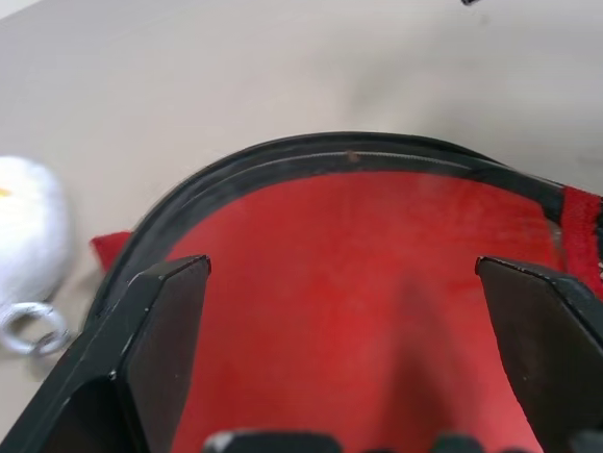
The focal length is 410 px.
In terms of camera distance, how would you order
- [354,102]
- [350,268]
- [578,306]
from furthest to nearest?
1. [354,102]
2. [350,268]
3. [578,306]

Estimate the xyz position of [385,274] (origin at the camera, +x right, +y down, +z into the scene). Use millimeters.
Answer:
(29, 17, 141)

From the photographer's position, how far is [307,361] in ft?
0.384

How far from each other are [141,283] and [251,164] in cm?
11.8

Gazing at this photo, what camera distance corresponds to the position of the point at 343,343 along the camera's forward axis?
122mm

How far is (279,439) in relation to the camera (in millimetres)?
51

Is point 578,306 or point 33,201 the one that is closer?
point 578,306

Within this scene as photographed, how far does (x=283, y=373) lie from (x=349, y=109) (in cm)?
17.4

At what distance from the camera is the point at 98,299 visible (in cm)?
13.3

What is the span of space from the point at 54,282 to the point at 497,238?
0.560ft

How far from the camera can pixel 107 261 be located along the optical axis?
0.159 metres

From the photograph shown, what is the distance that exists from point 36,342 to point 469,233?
16.1 cm

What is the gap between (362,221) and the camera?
16.1 cm

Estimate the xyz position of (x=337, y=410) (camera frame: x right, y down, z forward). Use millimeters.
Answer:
(10, 50, 109)

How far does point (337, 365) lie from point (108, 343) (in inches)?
2.79

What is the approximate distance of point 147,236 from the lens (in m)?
0.160

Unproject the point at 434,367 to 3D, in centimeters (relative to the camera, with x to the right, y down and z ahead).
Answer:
(3.7, 3.9, 11.2)

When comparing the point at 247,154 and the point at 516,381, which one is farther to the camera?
the point at 247,154

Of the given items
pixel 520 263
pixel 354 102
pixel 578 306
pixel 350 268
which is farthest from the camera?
pixel 354 102

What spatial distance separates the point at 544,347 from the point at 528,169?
146 millimetres

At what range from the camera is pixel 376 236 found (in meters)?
0.155

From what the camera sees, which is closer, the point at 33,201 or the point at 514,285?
the point at 514,285

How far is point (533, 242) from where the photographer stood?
14.4 centimetres
